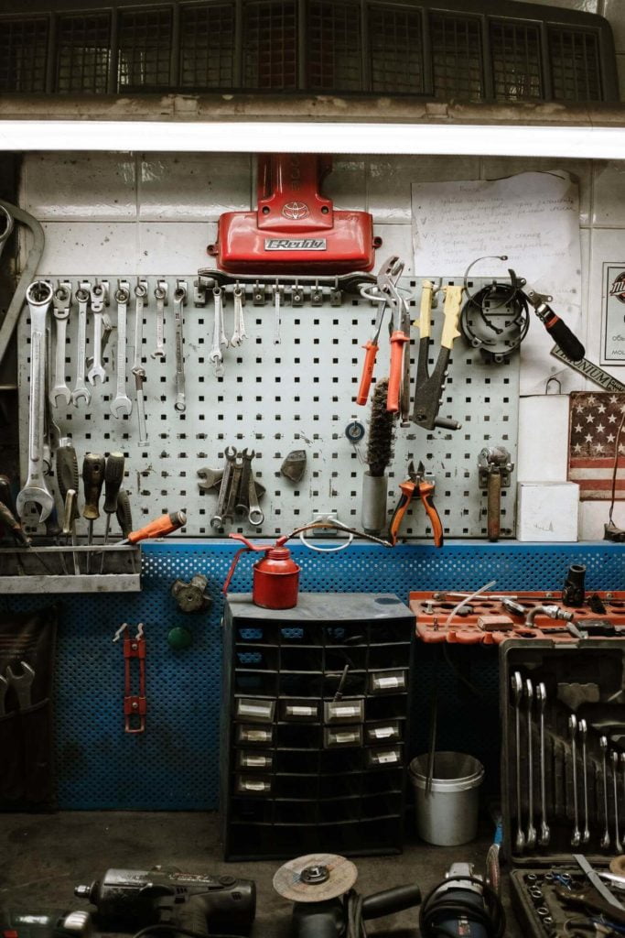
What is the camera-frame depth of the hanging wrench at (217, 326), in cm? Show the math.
Edge pixels: (221, 290), (216, 375)
True size across the view ≈ 26.9 cm
Size in the image = √((221 − 216)² + (375 − 290)²) = 85 px
Focal length ≈ 770 px
Depth = focal length × true size / size in the image = 770 × 26.9 / 85 = 243.7 cm
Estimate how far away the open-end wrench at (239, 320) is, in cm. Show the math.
Edge pixels: (239, 285), (236, 347)
True size across the view ≈ 19.5 cm
Size in the image = √((239 − 236)² + (347 − 285)²) = 62 px
Depth = focal length × true size / size in the image = 770 × 19.5 / 62 = 242.2 cm
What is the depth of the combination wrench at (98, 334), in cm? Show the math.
Edge pixels: (96, 283), (96, 384)
True size across the view ≈ 31.7 cm
Size in the image = 384 − 283 = 101 px
Depth = focal length × true size / size in the image = 770 × 31.7 / 101 = 241.7 cm
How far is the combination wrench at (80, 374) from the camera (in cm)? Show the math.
Edge pixels: (81, 282), (80, 404)
True size across the view ≈ 38.1 cm
Size in the image = √((81 − 80)² + (404 − 282)²) = 122 px
Depth = focal length × true size / size in the image = 770 × 38.1 / 122 = 240.5 cm
